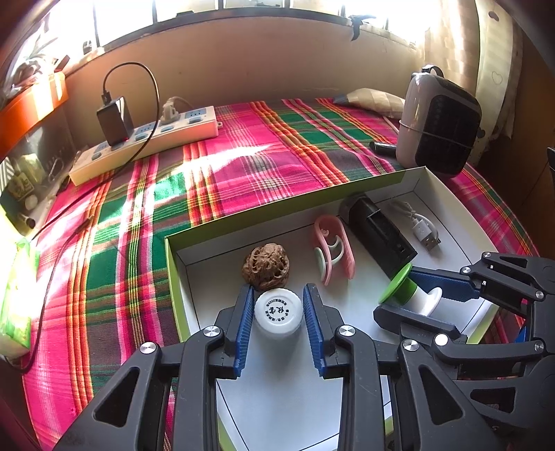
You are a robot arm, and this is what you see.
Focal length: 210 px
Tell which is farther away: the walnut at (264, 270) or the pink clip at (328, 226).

The pink clip

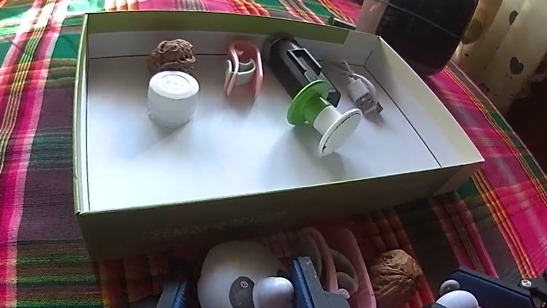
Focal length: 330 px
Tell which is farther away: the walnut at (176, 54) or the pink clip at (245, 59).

The pink clip

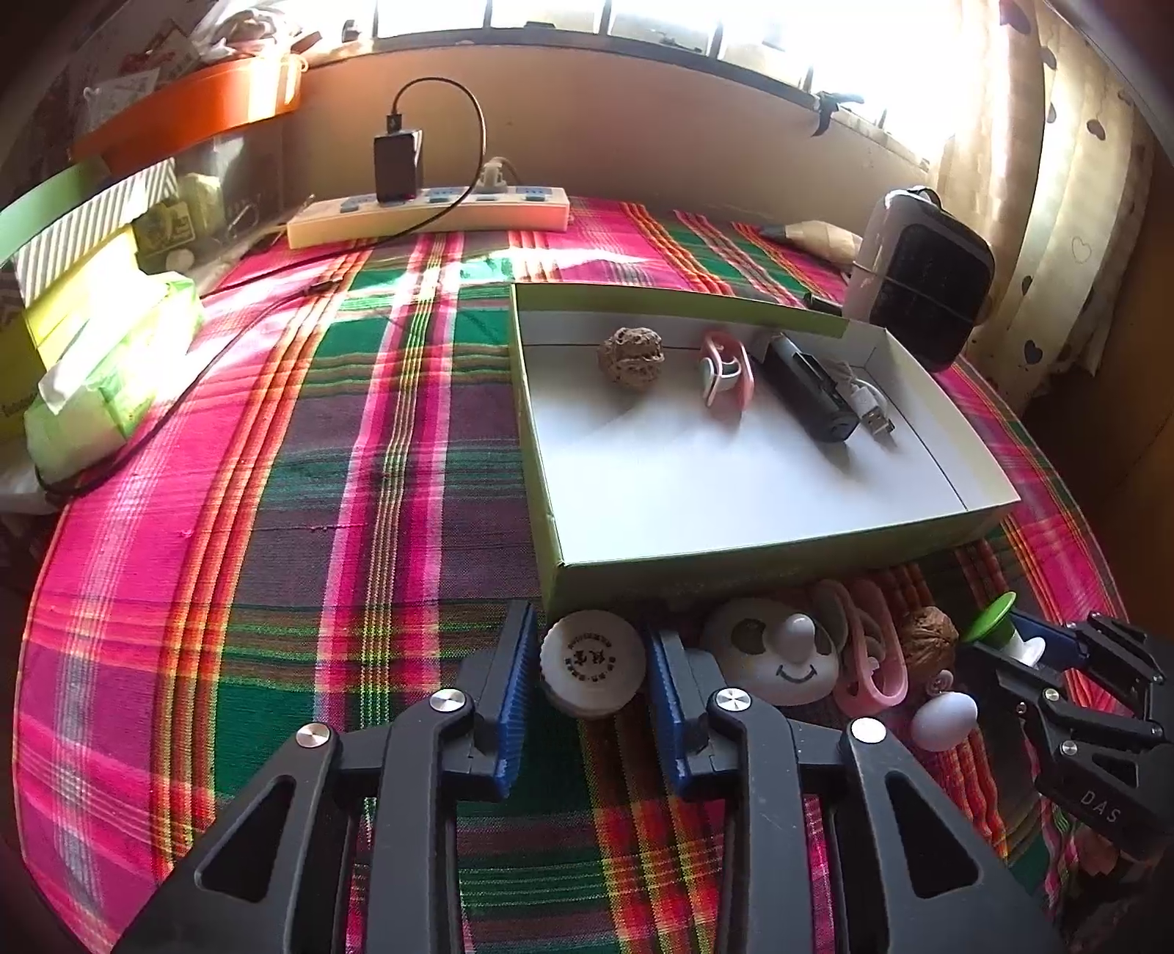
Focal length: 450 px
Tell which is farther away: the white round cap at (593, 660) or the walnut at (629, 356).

The walnut

